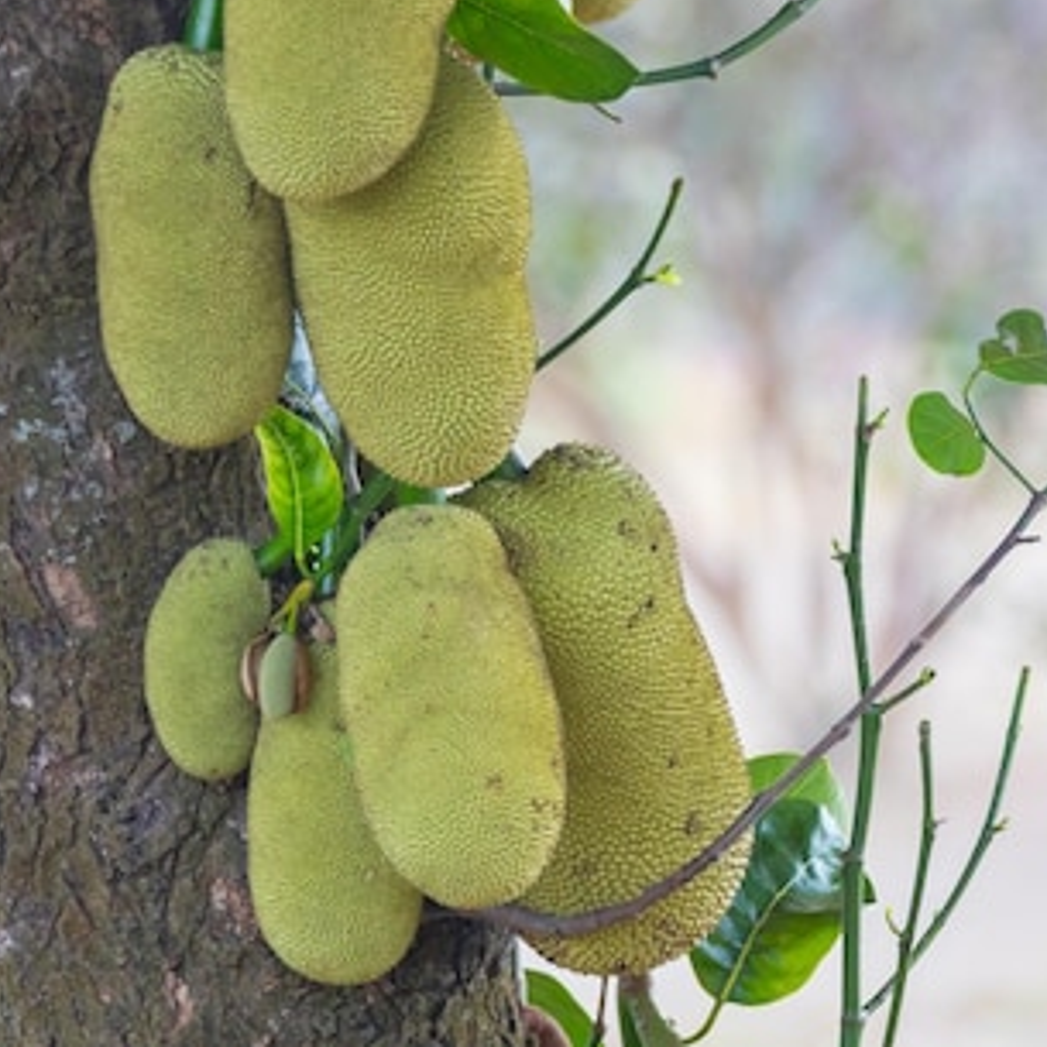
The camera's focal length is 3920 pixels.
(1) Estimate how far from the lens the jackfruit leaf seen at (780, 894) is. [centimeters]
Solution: 221.3 centimeters
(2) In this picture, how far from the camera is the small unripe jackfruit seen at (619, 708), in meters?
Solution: 1.916 meters
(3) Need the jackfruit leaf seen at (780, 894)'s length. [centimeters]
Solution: 14.3 centimeters
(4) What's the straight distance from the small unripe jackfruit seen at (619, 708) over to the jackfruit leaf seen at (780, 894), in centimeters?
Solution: 34.3 centimeters
